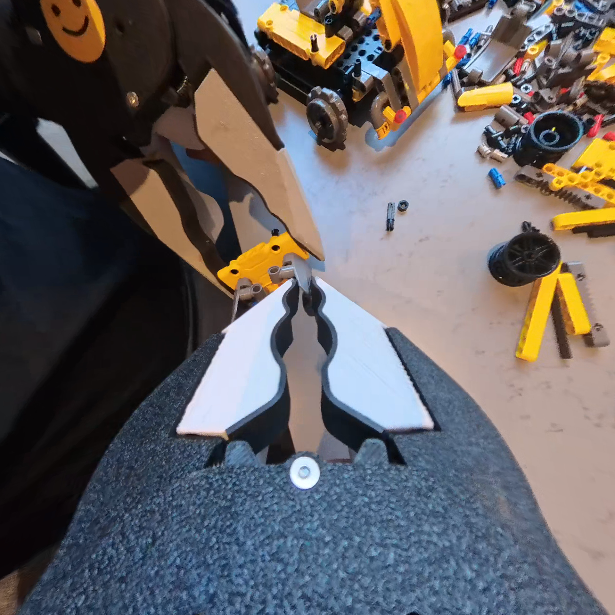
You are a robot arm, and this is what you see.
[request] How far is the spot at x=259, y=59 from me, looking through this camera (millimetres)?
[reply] 205
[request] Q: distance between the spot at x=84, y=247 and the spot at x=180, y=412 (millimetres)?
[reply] 225
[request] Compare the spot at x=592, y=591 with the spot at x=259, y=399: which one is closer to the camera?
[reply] spot at x=259, y=399
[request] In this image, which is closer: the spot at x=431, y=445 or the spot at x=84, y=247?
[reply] spot at x=431, y=445
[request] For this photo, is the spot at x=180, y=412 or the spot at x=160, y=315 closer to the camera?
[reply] spot at x=180, y=412
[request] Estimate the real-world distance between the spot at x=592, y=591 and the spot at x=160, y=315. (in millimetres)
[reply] 357
